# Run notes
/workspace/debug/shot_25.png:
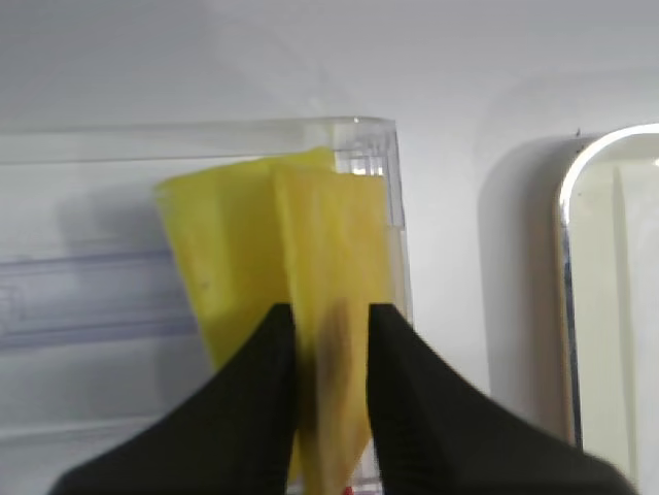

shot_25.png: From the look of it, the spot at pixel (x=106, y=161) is 20.0 cm from the camera.
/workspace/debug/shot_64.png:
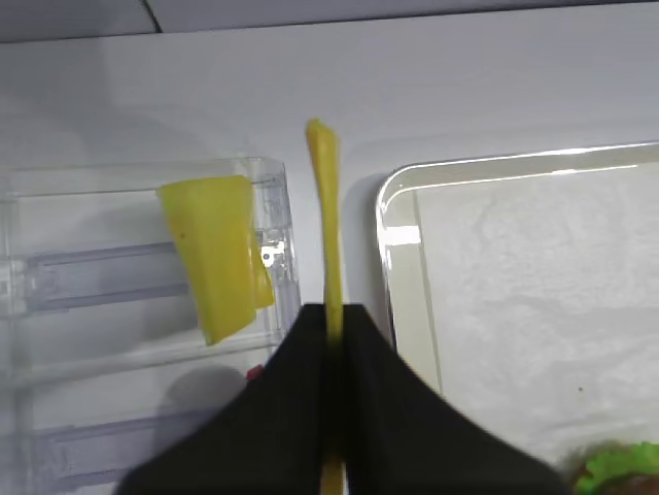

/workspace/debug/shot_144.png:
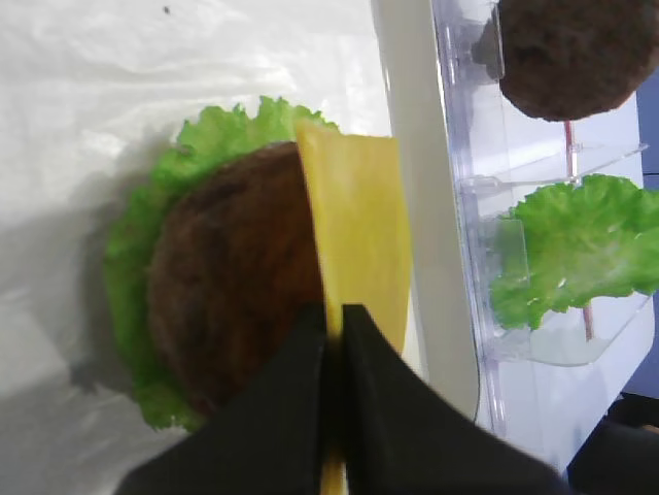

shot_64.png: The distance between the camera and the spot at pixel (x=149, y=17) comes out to 32.5 cm.
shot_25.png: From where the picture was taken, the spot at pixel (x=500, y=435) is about 6.5 cm away.
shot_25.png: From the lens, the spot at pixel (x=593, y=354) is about 20.2 cm away.
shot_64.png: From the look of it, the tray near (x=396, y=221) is 34.1 cm from the camera.
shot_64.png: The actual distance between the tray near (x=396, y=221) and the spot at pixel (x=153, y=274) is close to 16.3 cm.
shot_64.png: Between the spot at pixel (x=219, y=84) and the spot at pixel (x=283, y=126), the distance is 5.1 cm.
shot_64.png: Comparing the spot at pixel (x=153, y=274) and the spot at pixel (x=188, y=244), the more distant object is the spot at pixel (x=153, y=274).
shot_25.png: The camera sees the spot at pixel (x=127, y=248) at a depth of 20.2 cm.
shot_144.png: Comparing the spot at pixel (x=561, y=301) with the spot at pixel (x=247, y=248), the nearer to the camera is the spot at pixel (x=247, y=248).
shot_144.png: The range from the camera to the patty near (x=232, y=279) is 13.2 cm.
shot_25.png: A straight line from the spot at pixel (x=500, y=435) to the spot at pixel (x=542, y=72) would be 17.0 cm long.
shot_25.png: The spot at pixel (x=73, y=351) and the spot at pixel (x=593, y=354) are 20.7 cm apart.
